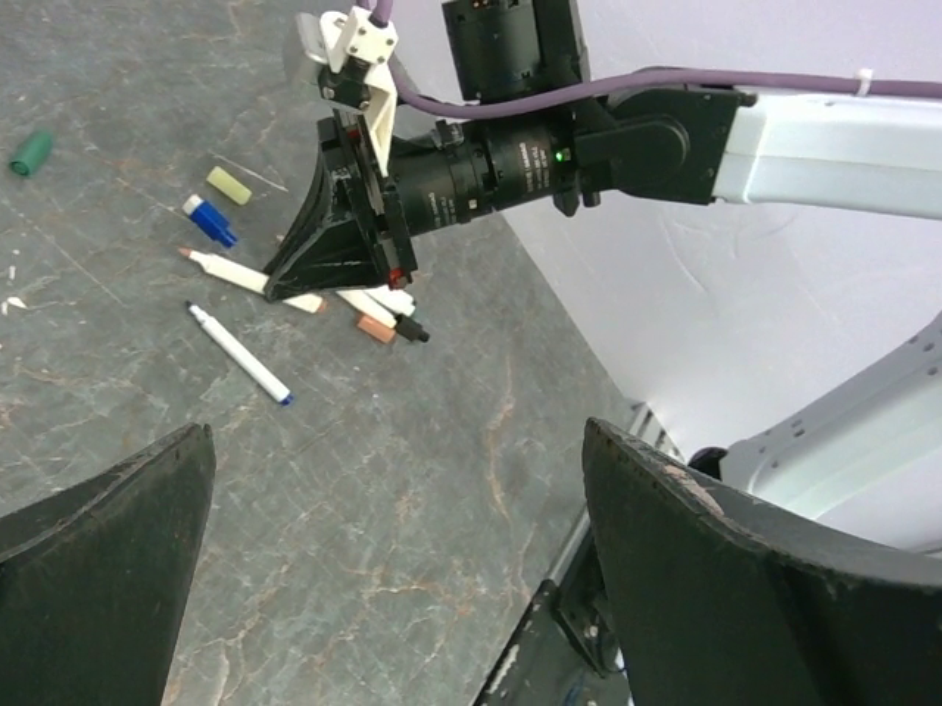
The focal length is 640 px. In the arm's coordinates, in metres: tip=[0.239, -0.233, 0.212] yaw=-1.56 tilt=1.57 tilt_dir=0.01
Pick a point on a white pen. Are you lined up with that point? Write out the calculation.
White pen: at (209, 324)
Going straight down, the gripper lands at: (87, 632)
Offset right in the image: about 0.016 m
Offset up in the image: about 0.177 m
Image right, in the arm's axes = (cos(yaw), sin(yaw)) = (cos(-1.56), sin(-1.56)) = (0.011, -1.000)
Image up, in the arm's axes = (-sin(yaw), cos(yaw)) = (1.000, 0.011)
Move = offset right * image right + offset up * image up = 0.016 * (0.011, -1.000) + 0.177 * (1.000, 0.011) = (0.177, -0.014) m
New position = tip + move = (0.239, -0.233) + (0.177, -0.014) = (0.416, -0.247) m
Distance to move = sqrt(0.177^2 + (-0.014)^2) = 0.178 m
Lined up (within 0.02 m)? 0.178 >= 0.02, so no
